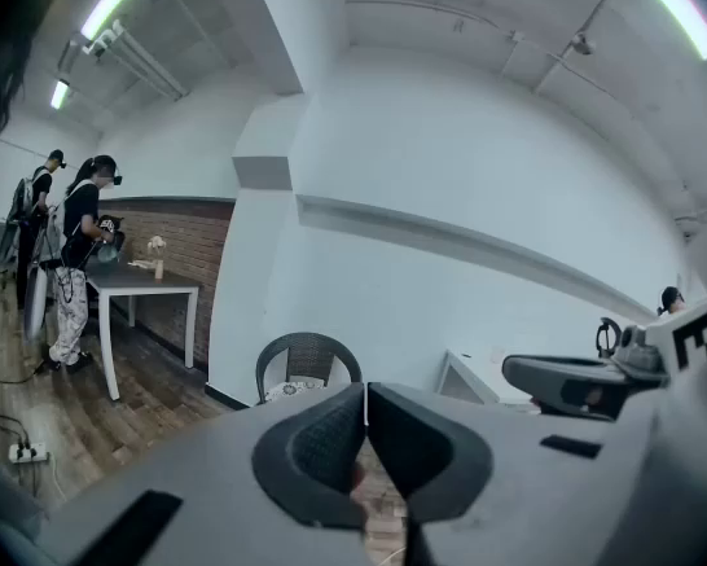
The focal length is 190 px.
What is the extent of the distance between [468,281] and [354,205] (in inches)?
33.06

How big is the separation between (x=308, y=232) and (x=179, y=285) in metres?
1.068

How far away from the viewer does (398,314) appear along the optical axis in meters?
1.162

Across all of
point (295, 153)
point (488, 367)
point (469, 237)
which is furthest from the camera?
point (469, 237)

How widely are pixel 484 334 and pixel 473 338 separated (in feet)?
0.282

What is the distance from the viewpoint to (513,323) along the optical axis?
106.5 centimetres

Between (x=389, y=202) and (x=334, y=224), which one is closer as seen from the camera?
(x=389, y=202)

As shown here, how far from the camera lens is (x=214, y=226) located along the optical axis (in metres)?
1.375

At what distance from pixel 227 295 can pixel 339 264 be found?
74.5cm

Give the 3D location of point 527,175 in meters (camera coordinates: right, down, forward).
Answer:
(1.123, -0.704, 0.908)

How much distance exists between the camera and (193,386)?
116.2 centimetres

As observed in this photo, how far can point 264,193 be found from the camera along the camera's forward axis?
3.599 feet

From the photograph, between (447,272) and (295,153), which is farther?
(447,272)

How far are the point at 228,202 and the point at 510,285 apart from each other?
2135 millimetres

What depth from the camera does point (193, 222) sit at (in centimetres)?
141.2

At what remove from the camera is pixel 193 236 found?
4.627 feet

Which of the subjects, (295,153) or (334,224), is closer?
(295,153)

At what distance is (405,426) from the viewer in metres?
0.071

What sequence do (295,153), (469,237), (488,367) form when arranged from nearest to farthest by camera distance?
1. (488,367)
2. (295,153)
3. (469,237)

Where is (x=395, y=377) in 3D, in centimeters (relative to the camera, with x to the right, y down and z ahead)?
(26.5, 60.5, 115.8)

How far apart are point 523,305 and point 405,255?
0.890 meters

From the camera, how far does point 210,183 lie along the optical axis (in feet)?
4.088

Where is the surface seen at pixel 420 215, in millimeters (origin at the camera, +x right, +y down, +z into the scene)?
(363, -371, 1005)
